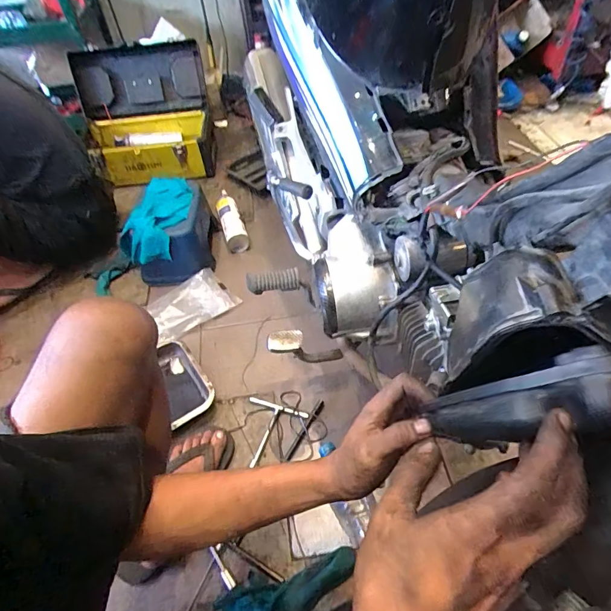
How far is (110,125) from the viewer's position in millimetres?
1667

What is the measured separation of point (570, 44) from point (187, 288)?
171.1 centimetres

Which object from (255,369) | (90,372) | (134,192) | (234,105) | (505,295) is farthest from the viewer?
(234,105)

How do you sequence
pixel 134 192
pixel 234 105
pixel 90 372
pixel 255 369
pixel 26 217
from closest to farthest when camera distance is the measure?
pixel 90 372 → pixel 255 369 → pixel 26 217 → pixel 134 192 → pixel 234 105

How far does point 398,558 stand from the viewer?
0.728 ft

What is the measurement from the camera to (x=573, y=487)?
23.0 centimetres

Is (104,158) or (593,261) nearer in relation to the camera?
(593,261)

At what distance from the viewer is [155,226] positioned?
1110mm

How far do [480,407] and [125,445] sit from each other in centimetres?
33.5

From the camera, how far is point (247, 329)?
106.1 cm

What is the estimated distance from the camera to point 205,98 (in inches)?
70.59

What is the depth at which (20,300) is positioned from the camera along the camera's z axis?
119.0 centimetres

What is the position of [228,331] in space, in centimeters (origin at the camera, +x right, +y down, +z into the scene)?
(-19.9, 6.6, 106.2)

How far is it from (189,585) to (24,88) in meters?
1.321

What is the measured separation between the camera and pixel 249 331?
1055 mm

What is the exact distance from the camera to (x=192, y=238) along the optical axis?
44.74 inches

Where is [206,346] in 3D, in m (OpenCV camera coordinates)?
(-0.246, 0.102, 1.026)

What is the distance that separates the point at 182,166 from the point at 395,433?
1.468 metres

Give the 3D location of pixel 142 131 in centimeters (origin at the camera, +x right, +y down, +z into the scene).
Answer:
(-66.7, -71.4, 168.5)

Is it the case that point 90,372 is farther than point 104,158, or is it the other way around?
point 104,158

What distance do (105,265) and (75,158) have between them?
31.3 cm

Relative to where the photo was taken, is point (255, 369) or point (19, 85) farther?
point (19, 85)

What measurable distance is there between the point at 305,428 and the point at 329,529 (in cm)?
19.5
